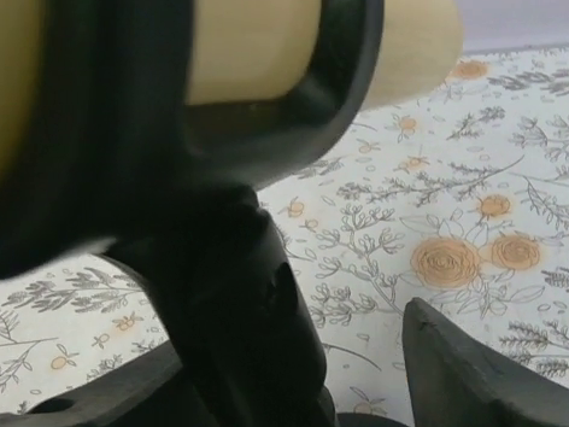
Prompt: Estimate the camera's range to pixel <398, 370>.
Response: around 254 millimeters

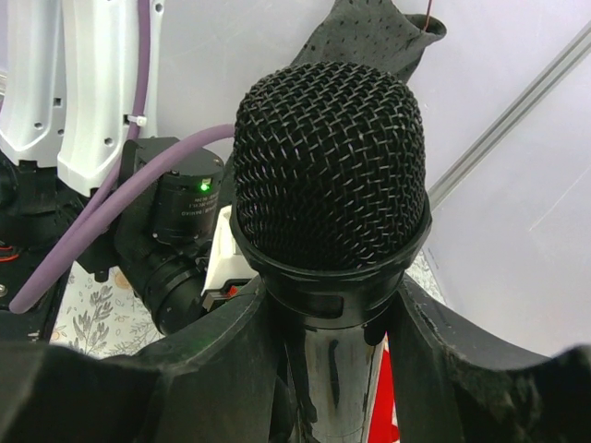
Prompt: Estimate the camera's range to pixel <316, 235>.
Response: around 82 millimeters

